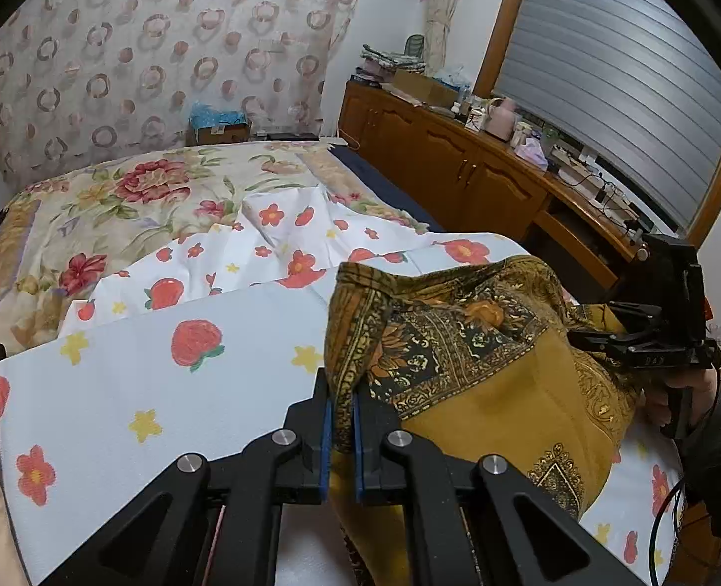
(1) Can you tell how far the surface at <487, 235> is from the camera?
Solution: ~37.7 cm
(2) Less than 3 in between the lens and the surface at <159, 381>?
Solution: no
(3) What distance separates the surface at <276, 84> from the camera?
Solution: ~145.2 cm
